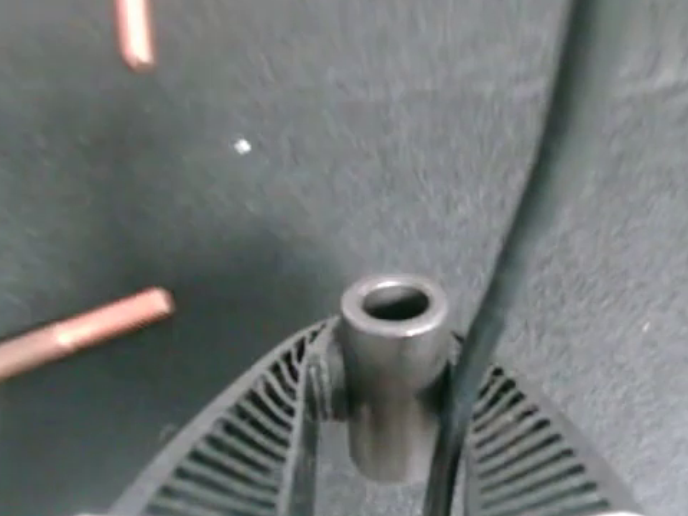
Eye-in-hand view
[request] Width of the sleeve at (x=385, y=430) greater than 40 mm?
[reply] No
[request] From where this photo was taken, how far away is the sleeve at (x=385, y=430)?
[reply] 11.6 cm
